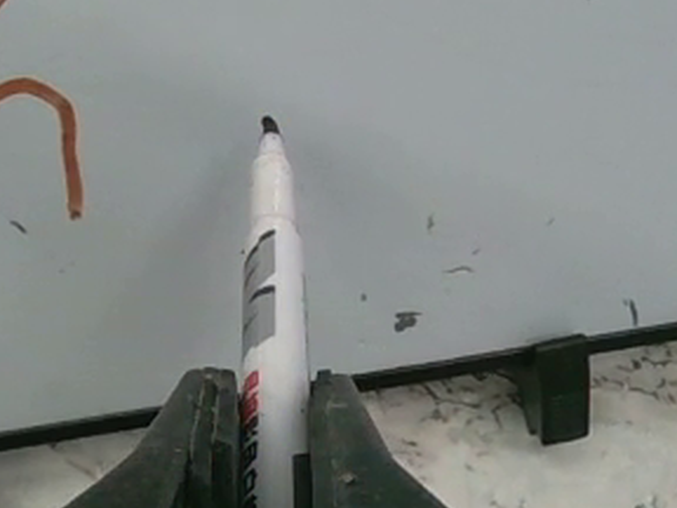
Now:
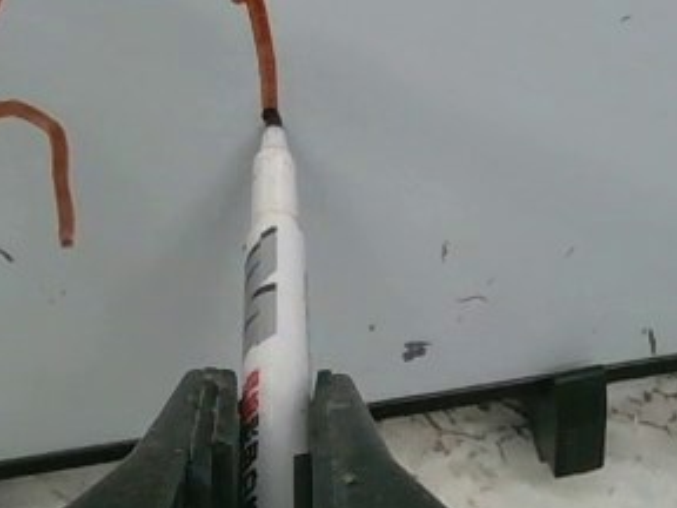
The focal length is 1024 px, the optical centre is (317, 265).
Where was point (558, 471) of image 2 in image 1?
[546, 440]
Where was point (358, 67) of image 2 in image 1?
[342, 40]
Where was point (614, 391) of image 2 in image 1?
[601, 361]
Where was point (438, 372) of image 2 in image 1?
[429, 342]
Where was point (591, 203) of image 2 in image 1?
[567, 168]
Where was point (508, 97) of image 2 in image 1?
[484, 67]
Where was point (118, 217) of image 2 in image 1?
[124, 187]
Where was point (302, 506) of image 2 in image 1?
on the gripper
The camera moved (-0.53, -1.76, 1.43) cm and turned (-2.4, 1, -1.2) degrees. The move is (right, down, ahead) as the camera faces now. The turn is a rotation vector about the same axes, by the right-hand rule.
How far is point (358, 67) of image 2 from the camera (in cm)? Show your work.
Same point in image 1: (342, 40)
Lens distortion: small
Corrected for the turn = (342, 40) rotated by (2.4, -1, 1.2) degrees = (329, -5)
Disparity in y = -5 - 67 = -72 px
Pixels from centre = -5 - 265 = -270 px
Depth = (focal length · move down - pixels from centre · move ahead) / disparity = (1024 · (-1.76) - (-270) · 1.43) / (-72) = (-1802.24 - (-386.1)) / (-72) = -1416.14 / (-72) = 19.7 cm
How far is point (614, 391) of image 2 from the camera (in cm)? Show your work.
Same point in image 1: (601, 361)
Lens distortion: small
Corrected for the turn = (601, 361) rotated by (2.4, -1, 1.2) degrees = (579, 323)
Disparity in y = 323 - 391 = -68 px
Pixels from centre = 323 - 265 = 58 px
Depth = (focal length · move down - pixels from centre · move ahead) / disparity = (1024 · (-1.76) - 58 · 1.43) / (-68) = (-1802.24 - 82.94) / (-68) = -1885.18 / (-68) = 27.7 cm
